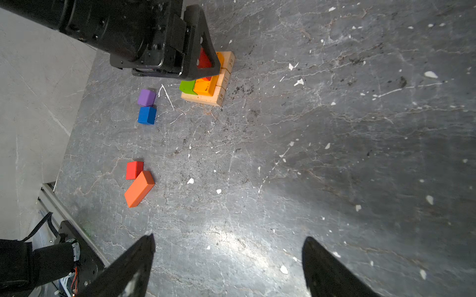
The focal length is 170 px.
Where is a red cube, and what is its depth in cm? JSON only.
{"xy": [134, 170], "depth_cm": 30.4}
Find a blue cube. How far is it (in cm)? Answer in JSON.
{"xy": [147, 115], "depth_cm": 31.1}
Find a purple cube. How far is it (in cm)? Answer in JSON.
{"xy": [147, 97], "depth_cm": 32.1}
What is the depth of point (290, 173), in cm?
19.4
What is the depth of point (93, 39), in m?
0.129
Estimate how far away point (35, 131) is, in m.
0.496
